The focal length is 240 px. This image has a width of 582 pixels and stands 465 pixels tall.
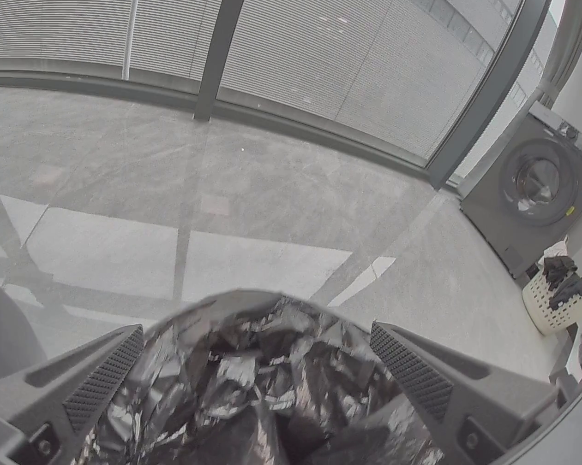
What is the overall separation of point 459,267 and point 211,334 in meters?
1.064

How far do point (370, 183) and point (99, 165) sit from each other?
102.9 centimetres

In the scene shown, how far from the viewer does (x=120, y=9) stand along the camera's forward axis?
20.25 inches

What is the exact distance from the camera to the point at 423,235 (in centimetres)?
92.9

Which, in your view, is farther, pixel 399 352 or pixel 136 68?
pixel 136 68

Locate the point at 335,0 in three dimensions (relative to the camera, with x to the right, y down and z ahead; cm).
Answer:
(22.1, -92.4, 70.1)

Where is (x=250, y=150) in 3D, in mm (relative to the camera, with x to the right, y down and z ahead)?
(-143, -295, 822)

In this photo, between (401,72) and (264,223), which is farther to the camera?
(401,72)

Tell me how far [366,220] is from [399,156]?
2.814 feet

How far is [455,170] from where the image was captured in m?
1.525

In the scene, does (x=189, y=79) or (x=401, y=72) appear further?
(x=401, y=72)

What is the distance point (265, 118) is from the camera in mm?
988

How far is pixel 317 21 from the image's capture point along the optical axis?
2.496 feet

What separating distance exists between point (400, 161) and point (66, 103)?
1711 millimetres

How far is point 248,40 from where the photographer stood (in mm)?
766

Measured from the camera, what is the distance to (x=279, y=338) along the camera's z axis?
0.151 metres

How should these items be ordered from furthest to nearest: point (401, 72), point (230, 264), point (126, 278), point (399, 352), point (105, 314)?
point (401, 72) → point (230, 264) → point (126, 278) → point (105, 314) → point (399, 352)

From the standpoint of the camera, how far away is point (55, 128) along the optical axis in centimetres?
47.8

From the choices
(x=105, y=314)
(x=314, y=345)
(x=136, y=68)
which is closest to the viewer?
(x=314, y=345)

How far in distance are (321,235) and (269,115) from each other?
26.89 inches

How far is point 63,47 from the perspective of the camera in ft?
1.725

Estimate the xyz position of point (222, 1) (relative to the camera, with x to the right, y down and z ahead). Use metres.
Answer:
(-0.204, -0.778, 0.561)

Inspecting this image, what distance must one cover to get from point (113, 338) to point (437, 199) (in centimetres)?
161.9
